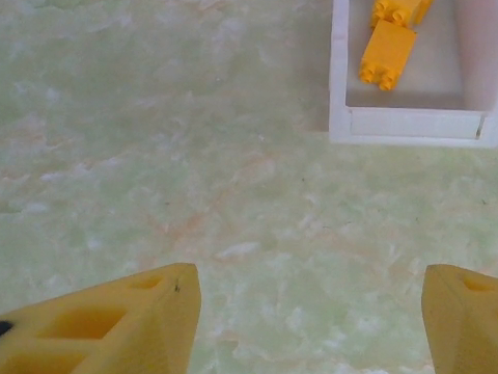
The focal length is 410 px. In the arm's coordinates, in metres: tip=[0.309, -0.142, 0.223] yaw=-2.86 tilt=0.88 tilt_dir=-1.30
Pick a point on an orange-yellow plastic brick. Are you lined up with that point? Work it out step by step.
Orange-yellow plastic brick: at (392, 41)
Going straight down, the gripper lands at: (307, 278)
Gap right in the image ≈ 0.063 m
Gap up in the image ≈ 0.170 m
Image right, in the arm's axes = (cos(yaw), sin(yaw)) = (cos(-2.86), sin(-2.86)) = (-0.961, -0.278)
Image up, in the arm's axes = (-sin(yaw), cos(yaw)) = (0.278, -0.961)
Move = gap right × image right + gap up × image up = 0.063 × (-0.961, -0.278) + 0.170 × (0.278, -0.961) = (-0.013, -0.181) m
Target = tip + move = (0.309, -0.142) + (-0.013, -0.181) = (0.296, -0.323) m
Distance to move = √((-0.013)² + (-0.181)²) = 0.181 m
Lined up (within 0.02 m)? 0.181 ≥ 0.02, so no
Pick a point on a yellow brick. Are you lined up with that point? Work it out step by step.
Yellow brick: at (396, 4)
Going straight down, the gripper lands at: (307, 278)
Gap right in the image ≈ 0.064 m
Gap up in the image ≈ 0.192 m
Image right, in the arm's axes = (cos(yaw), sin(yaw)) = (cos(-2.86), sin(-2.86)) = (-0.961, -0.278)
Image up, in the arm's axes = (-sin(yaw), cos(yaw)) = (0.278, -0.961)
Move = gap right × image right + gap up × image up = 0.064 × (-0.961, -0.278) + 0.192 × (0.278, -0.961) = (-0.008, -0.202) m
Target = tip + move = (0.309, -0.142) + (-0.008, -0.202) = (0.301, -0.344) m
Distance to move = √((-0.008)² + (-0.202)²) = 0.202 m
Lined up (within 0.02 m)? 0.202 ≥ 0.02, so no
